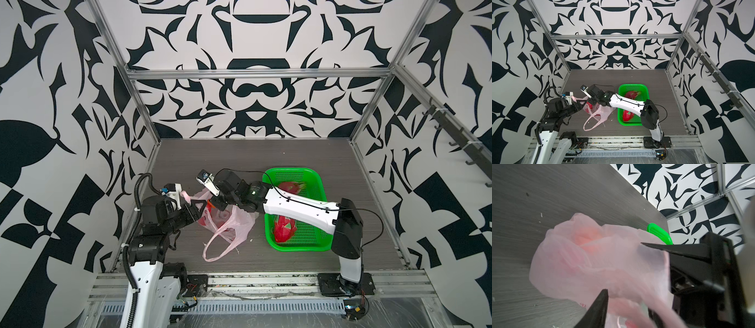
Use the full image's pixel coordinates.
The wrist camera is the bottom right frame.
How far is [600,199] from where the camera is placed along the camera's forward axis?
14.54 inches

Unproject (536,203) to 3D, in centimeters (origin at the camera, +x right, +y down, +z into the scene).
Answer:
(-21.8, -8.8, 22.2)

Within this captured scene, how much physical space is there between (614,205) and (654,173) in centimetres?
36.2

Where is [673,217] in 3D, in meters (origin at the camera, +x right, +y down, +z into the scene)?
(0.468, -0.234, 0.932)

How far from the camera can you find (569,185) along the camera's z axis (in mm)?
291

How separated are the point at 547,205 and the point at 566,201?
50 mm

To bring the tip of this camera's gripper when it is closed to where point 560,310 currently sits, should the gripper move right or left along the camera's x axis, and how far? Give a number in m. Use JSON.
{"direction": "left", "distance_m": 0.148}

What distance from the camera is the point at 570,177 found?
0.300 meters

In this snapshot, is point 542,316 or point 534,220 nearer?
point 542,316

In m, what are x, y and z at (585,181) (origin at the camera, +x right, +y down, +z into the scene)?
(-0.150, -0.212, 0.339)

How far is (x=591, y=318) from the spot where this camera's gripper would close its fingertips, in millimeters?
40

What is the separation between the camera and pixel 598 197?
1.189 feet

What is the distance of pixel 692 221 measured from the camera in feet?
2.664

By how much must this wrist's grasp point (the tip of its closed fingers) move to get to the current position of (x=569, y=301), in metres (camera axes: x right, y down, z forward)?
(-0.137, 0.082, 0.126)

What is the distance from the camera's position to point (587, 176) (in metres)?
0.350

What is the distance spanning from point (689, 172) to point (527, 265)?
2.754 ft

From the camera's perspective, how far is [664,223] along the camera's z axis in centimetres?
83.2

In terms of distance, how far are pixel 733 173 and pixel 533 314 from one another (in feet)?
3.534

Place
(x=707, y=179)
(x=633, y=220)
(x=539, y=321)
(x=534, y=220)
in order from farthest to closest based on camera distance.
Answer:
(x=707, y=179) → (x=633, y=220) → (x=534, y=220) → (x=539, y=321)

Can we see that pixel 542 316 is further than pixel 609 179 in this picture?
No

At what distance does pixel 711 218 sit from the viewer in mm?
721

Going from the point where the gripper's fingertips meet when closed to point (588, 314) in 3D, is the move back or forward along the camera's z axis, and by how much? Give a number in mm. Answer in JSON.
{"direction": "back", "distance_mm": 30}

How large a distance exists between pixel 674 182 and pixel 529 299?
2.748 feet

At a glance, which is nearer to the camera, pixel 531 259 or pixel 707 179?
pixel 531 259

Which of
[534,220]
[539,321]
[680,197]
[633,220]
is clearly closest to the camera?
[539,321]

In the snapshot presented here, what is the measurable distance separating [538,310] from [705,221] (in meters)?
1.029

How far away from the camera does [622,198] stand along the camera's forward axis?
1.563ft
